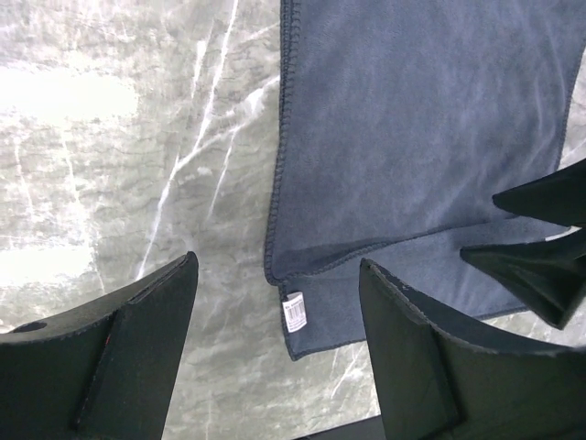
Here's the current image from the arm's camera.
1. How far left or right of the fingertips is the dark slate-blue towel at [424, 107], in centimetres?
10.9 cm right
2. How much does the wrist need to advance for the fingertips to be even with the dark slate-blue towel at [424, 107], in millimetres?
172 mm
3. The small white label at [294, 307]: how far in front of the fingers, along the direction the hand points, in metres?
0.038 m
